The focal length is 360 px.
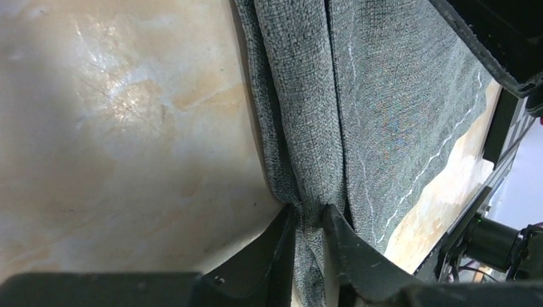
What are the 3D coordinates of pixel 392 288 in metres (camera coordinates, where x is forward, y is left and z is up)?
(0.066, -0.023, -0.026)

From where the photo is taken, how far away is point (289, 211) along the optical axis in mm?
132

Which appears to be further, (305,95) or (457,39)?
(457,39)

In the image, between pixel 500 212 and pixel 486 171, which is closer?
pixel 486 171

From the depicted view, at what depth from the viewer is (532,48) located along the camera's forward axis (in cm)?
8.0

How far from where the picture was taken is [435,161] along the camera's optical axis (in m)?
0.265

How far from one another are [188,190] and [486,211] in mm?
571

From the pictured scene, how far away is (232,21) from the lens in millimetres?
102

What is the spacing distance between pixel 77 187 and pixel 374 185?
5.68 inches

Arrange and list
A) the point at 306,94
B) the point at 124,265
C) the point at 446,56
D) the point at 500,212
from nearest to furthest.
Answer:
the point at 124,265, the point at 306,94, the point at 446,56, the point at 500,212

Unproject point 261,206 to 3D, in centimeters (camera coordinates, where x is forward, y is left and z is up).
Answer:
(13.7, 0.4, -2.0)

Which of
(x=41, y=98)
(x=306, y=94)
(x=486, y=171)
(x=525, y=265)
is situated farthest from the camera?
(x=486, y=171)

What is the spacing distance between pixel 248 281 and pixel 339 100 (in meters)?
0.085

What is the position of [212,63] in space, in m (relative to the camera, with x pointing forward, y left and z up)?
(0.101, 0.016, 0.025)

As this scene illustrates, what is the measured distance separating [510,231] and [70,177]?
515 mm

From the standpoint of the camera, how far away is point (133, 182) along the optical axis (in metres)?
0.095

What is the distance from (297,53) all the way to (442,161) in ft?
0.682

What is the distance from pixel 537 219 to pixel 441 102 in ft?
2.182

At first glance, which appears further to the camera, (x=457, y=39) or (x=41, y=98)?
(x=457, y=39)

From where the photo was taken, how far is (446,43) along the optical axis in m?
0.204

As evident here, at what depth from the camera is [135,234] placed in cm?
10.1

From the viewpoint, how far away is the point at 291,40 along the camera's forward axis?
110mm

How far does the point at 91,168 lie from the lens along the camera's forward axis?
0.087 meters
